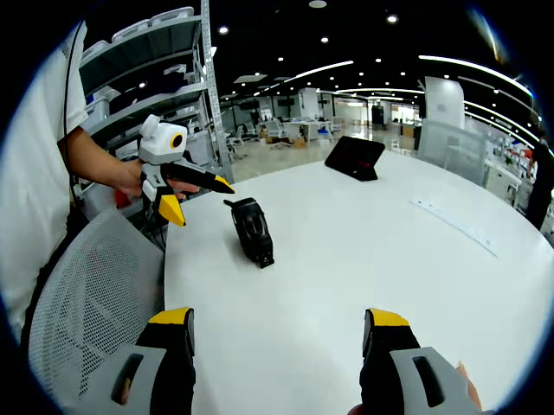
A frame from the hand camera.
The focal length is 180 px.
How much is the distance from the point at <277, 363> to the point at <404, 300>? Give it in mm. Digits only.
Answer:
175
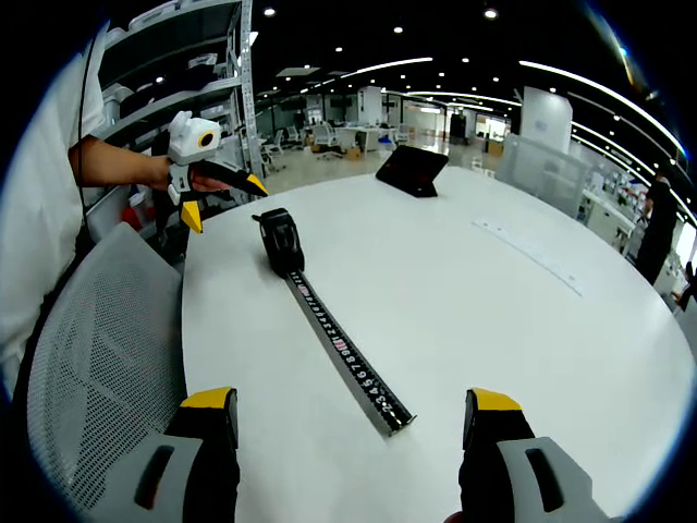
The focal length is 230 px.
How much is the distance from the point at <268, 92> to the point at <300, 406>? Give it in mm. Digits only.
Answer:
6289
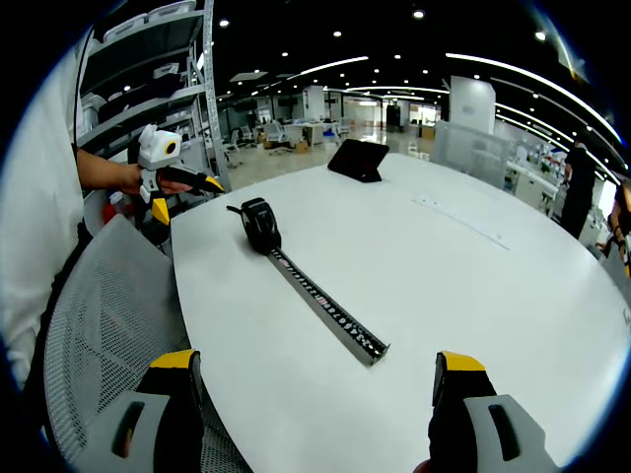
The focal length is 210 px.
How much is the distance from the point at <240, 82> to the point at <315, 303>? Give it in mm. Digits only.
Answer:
6117
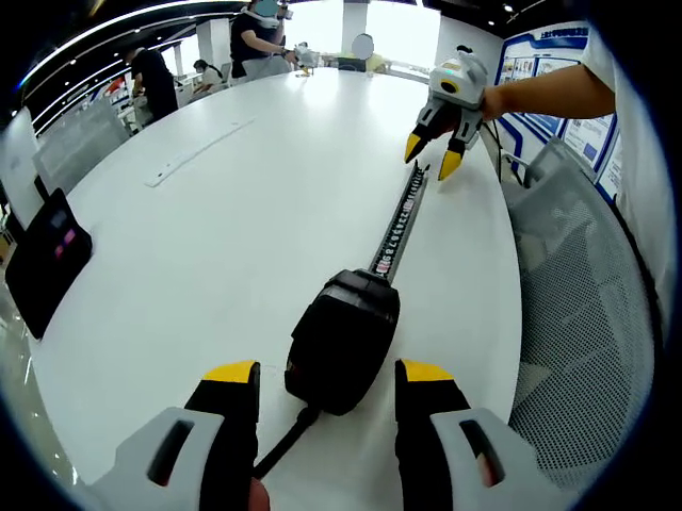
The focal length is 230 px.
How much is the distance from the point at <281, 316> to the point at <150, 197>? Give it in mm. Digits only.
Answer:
329
